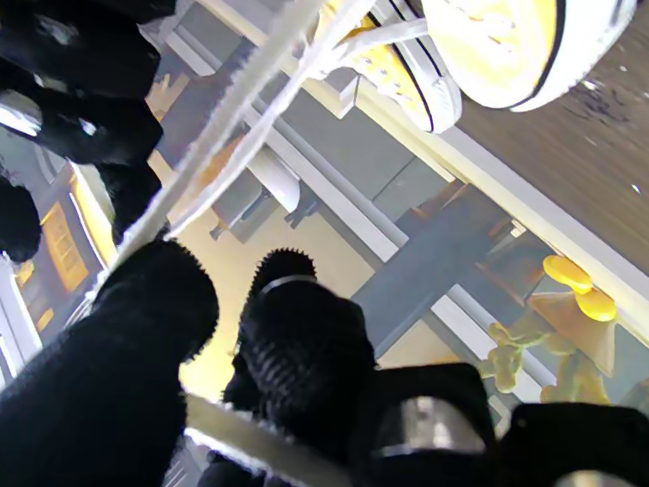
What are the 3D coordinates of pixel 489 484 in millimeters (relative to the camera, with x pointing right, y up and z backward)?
(22, -32, -59)

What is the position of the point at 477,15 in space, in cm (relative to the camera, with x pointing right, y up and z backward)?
(5.3, 7.8, -16.5)

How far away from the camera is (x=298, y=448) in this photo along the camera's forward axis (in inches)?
2.97

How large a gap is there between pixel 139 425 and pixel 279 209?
620mm

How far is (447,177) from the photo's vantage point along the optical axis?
561 millimetres

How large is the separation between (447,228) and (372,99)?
22.2cm

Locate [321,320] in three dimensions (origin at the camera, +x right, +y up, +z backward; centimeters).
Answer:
(-0.1, -1.4, -8.2)

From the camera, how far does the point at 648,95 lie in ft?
0.685

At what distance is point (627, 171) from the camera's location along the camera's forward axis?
28.5 cm

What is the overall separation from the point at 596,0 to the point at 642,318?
1.212 feet

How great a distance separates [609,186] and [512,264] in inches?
7.06

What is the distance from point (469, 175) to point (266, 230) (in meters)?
0.291

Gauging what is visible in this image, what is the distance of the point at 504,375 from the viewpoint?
466 mm

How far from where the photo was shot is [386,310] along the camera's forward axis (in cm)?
55.5

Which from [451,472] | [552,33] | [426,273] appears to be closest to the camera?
[451,472]

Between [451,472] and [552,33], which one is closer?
[451,472]

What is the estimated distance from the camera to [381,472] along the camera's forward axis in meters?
0.060

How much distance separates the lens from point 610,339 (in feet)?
1.402

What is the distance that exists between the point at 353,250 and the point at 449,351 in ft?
0.580

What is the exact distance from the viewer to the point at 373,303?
56.6 centimetres

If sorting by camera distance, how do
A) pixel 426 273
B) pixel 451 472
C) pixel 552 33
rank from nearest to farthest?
pixel 451 472
pixel 552 33
pixel 426 273

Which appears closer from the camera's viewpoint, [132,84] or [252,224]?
[132,84]

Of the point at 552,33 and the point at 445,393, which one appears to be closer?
the point at 445,393
